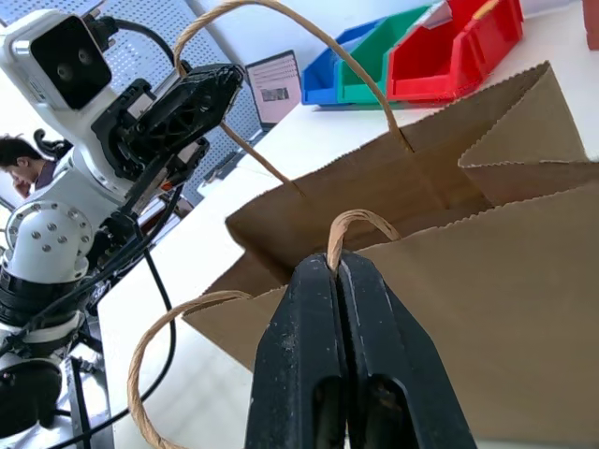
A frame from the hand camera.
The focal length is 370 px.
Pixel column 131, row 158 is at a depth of 0.218 meters.
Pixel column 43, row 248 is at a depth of 0.249 meters.
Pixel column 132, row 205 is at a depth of 0.205 meters.
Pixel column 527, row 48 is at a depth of 0.468 meters.
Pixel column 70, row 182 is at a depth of 0.242 meters.
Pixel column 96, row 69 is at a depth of 0.209 meters.
